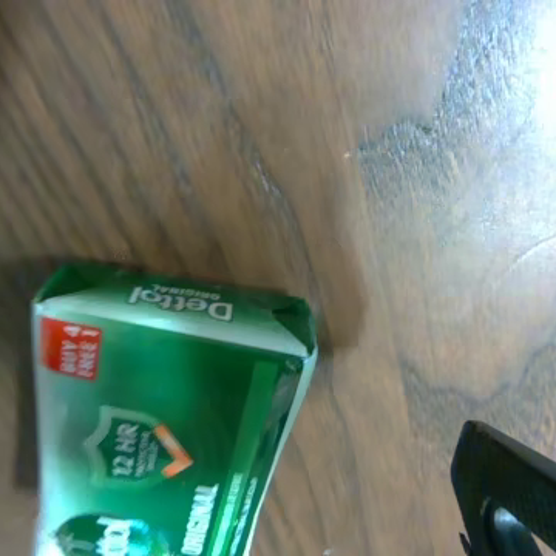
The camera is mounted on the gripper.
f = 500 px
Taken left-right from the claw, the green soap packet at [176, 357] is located 5 mm left.
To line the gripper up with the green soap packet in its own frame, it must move 17 mm up.
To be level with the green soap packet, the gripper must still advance 8 mm.
